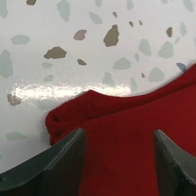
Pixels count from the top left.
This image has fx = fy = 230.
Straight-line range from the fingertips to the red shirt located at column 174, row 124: 104 mm.
